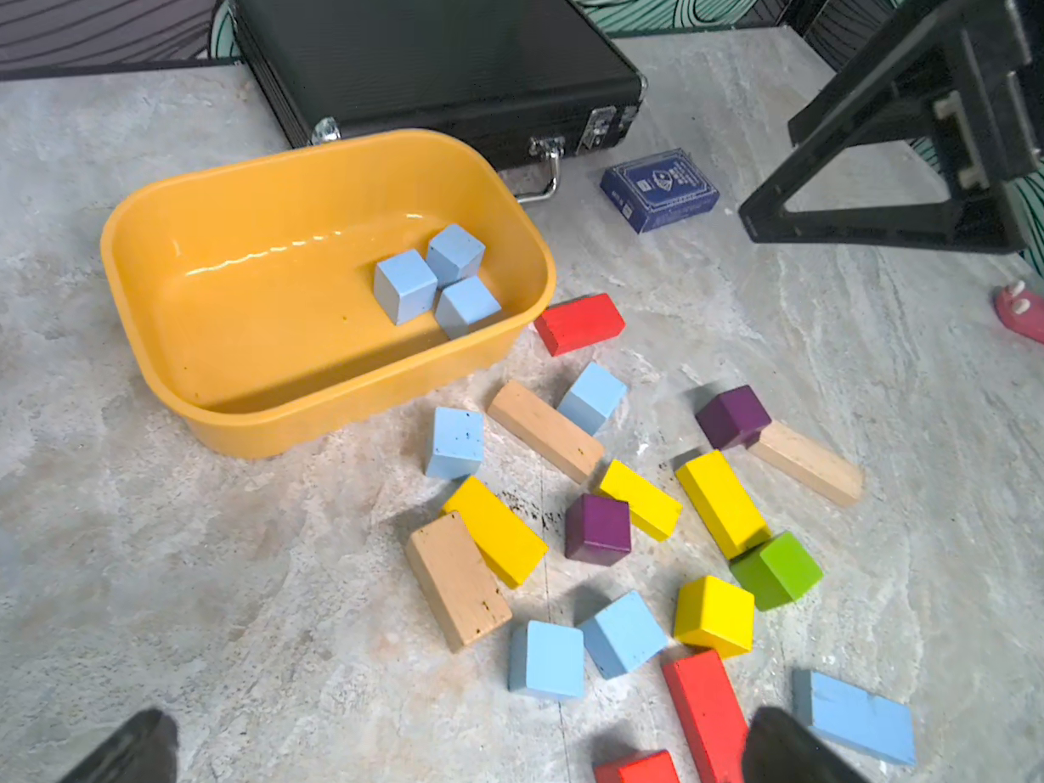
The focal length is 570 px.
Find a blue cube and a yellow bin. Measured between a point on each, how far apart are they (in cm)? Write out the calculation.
Blue cube: at (545, 653), depth ≈ 28.4 cm
Yellow bin: at (239, 253), depth ≈ 38.6 cm
Gap in the image plane ≈ 28.4 cm
Depth gap = 38.6 - 28.4 = 10.2 cm
Straight-line distance = sqrt(gap in the image plane^2 + depth gap^2) = sqrt(28.4^2 + 10.2^2) = 30.2 cm
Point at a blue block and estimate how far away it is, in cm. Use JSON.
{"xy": [851, 717], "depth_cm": 31.4}
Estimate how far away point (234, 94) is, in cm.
47.6
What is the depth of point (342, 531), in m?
0.323
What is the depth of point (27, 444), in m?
0.312
